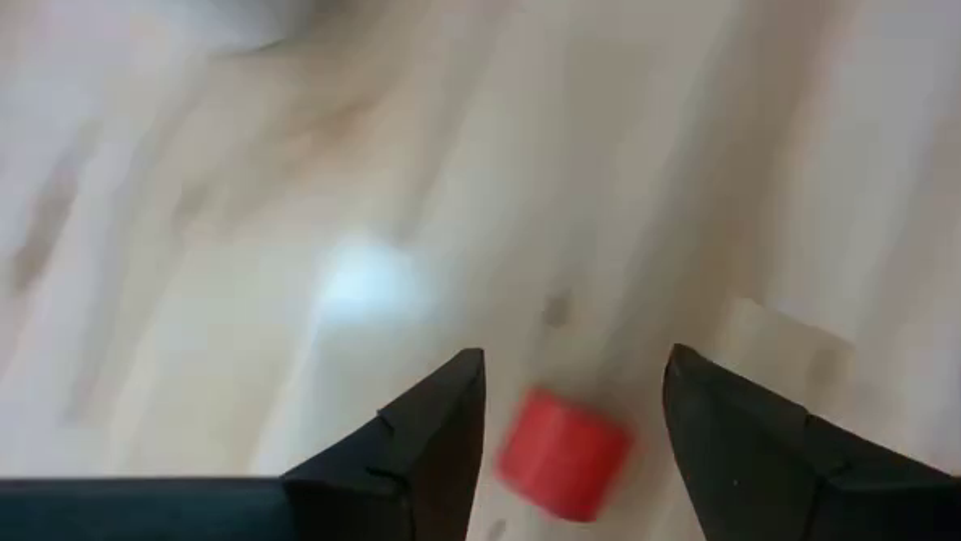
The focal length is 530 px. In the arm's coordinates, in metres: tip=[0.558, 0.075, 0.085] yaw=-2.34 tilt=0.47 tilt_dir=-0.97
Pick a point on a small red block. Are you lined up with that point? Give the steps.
Small red block: pixel (568, 447)
Where the gripper would land: (535, 363)
Offset right in the image ≈ 0.008 m
Offset up in the image ≈ -0.024 m
Image right, in the arm's axes = (cos(yaw), sin(yaw)) = (cos(-2.34), sin(-2.34)) = (-0.696, -0.718)
Image up, in the arm's axes = (-sin(yaw), cos(yaw)) = (0.718, -0.696)
Move = offset right × image right + offset up × image up = 0.008 × (-0.696, -0.718) + (-0.024) × (0.718, -0.696) = (-0.023, 0.011) m
Target = tip + move = (0.558, 0.075) + (-0.023, 0.011) = (0.535, 0.086) m
Length of the move = √((-0.023)² + 0.011²) = 0.025 m
Lined up (within 0.02 m)? 0.025 ≥ 0.02, so no
